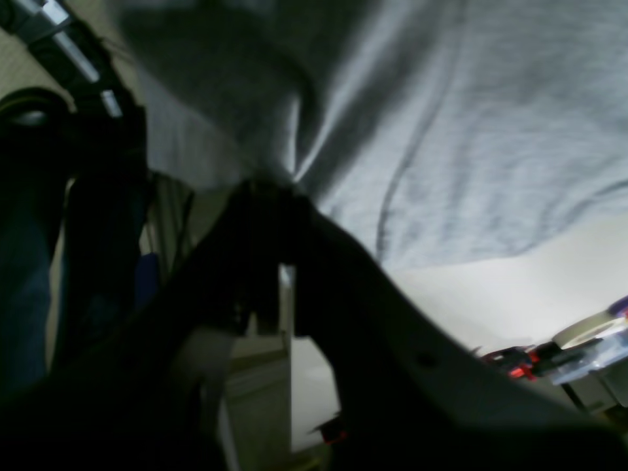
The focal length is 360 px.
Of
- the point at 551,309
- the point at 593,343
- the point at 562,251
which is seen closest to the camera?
the point at 562,251

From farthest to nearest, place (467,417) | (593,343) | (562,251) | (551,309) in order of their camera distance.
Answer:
(593,343), (551,309), (562,251), (467,417)

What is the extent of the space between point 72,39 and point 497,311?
89.1cm

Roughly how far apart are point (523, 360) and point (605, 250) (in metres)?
0.36

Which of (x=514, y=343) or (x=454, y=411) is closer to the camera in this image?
(x=454, y=411)

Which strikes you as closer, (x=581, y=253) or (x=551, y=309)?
(x=581, y=253)

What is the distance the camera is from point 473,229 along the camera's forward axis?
23.2 centimetres

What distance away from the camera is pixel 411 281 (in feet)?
0.97

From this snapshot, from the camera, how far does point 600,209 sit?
10.37 inches

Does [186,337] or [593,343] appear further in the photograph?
[593,343]

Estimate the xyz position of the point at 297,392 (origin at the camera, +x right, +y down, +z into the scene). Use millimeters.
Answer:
(-21, 197, 451)

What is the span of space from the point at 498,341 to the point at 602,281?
17.3 cm

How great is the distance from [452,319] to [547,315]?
24.3cm

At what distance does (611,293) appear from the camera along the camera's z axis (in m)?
0.60

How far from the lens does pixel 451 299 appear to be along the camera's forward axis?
0.37m

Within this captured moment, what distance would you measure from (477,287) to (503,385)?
336 millimetres

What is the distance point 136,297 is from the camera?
61.0 centimetres

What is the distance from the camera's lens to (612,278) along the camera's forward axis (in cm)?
51.9

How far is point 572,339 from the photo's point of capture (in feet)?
2.32

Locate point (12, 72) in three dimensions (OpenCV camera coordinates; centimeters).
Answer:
(-63.6, -34.5, 69.6)

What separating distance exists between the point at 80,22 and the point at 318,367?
0.79m

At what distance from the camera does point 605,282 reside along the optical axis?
519 mm

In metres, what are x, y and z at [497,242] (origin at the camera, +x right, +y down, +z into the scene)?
(0.123, 0.005, 0.255)
